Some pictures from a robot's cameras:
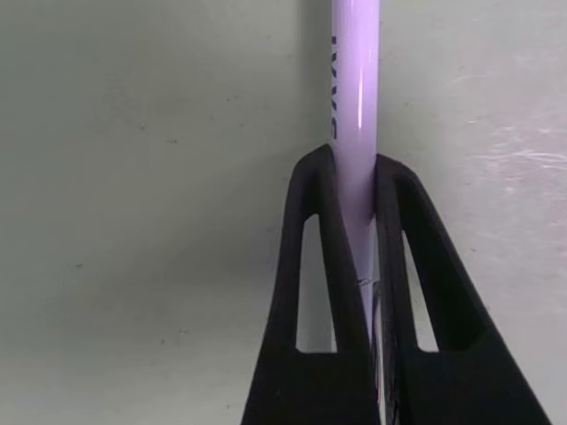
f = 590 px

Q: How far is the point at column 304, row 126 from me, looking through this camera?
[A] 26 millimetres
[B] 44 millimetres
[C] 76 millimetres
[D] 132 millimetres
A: D
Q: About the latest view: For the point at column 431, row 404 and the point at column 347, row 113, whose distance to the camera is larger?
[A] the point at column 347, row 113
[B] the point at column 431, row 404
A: A
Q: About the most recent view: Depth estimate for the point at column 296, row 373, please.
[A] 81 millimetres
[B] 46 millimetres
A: A
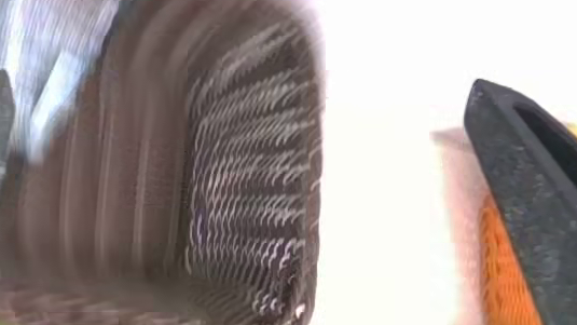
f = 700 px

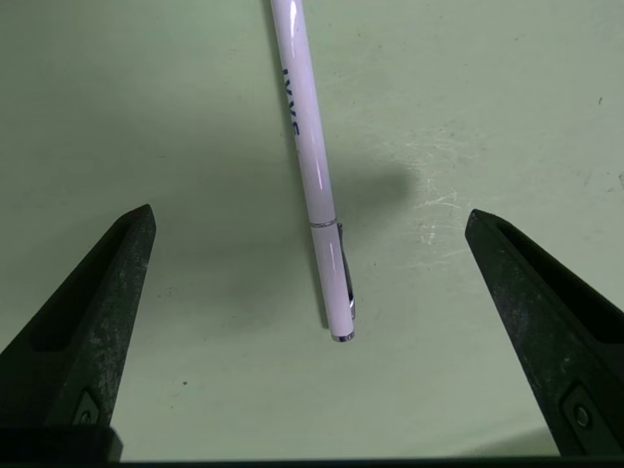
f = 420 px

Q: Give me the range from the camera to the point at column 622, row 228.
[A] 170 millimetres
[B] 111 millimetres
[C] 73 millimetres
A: A
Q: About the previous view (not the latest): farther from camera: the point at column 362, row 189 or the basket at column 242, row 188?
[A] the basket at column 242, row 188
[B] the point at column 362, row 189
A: B
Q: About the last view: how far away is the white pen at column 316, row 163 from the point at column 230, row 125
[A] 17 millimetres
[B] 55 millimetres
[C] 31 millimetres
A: C
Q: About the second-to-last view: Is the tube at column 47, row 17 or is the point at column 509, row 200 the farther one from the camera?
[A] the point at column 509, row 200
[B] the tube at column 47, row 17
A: B
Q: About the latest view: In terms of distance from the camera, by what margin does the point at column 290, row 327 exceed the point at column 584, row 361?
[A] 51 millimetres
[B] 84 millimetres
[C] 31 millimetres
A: B
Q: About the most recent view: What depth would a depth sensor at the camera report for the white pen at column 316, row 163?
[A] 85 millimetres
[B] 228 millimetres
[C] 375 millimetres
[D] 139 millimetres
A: D
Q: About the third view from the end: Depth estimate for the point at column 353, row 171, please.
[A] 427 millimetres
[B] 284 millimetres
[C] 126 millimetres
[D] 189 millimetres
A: C
